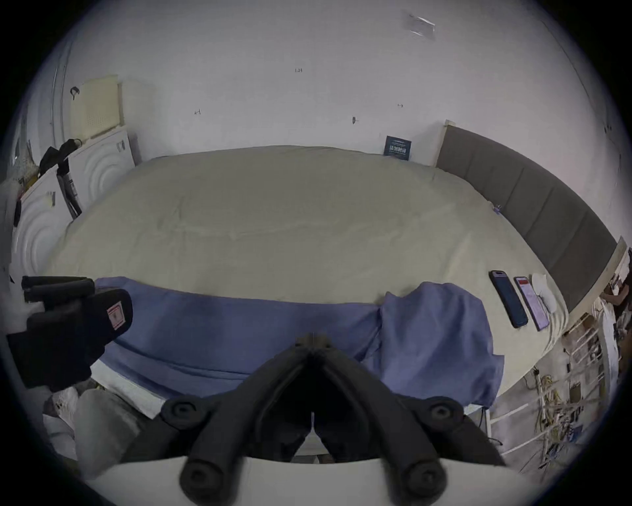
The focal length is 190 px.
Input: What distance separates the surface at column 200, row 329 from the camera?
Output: 7.4 in
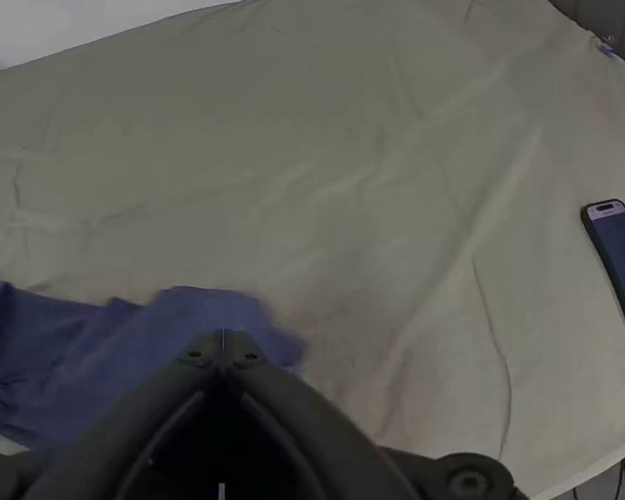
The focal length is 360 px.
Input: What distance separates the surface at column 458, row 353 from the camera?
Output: 11.1 in
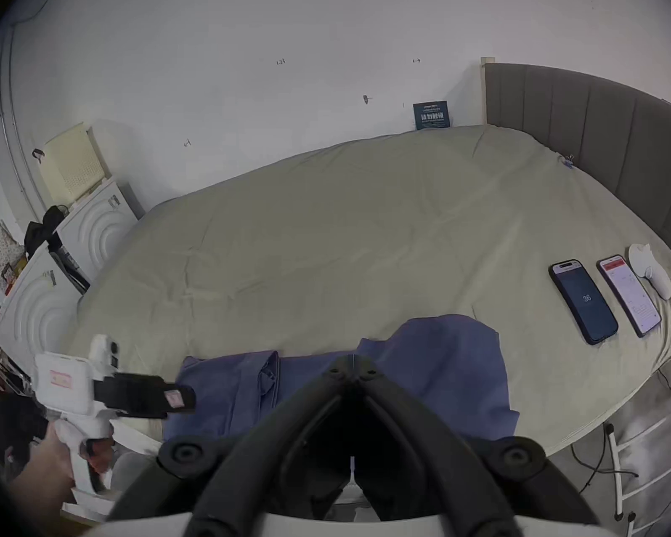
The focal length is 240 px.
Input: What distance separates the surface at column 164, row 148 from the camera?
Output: 41.3 in
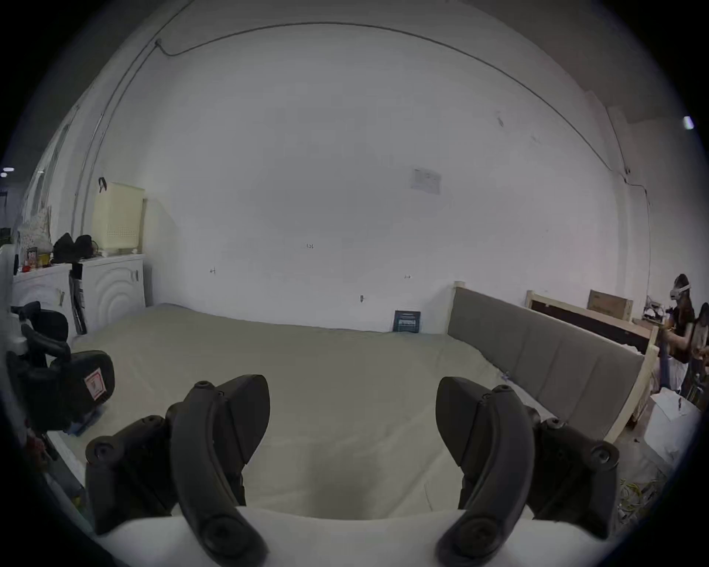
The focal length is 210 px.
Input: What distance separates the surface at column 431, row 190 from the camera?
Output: 47.3 in
